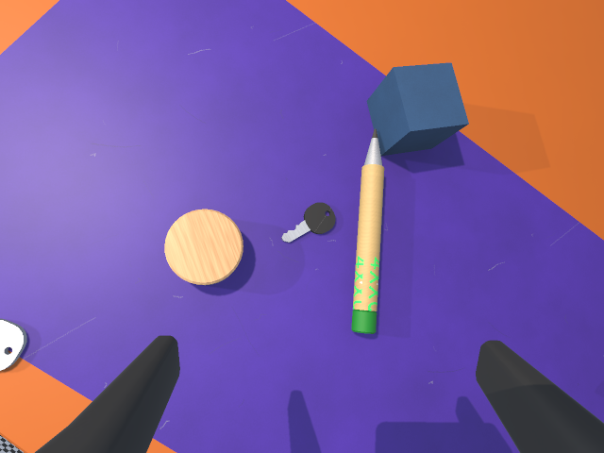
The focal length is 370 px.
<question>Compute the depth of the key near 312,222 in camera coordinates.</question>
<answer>It's about 251 mm away.</answer>
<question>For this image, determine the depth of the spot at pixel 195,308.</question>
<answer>Roughly 228 mm from the viewpoint.</answer>
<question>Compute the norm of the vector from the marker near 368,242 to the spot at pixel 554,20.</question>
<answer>289 mm</answer>
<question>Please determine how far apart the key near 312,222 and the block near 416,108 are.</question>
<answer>Close to 100 mm.</answer>
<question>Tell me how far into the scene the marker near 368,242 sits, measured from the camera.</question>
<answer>244 mm.</answer>
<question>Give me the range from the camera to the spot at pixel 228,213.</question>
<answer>I'd say 243 mm.</answer>
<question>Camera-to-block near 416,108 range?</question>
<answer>I'd say 236 mm.</answer>
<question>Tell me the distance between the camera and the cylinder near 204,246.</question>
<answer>Looks like 216 mm.</answer>
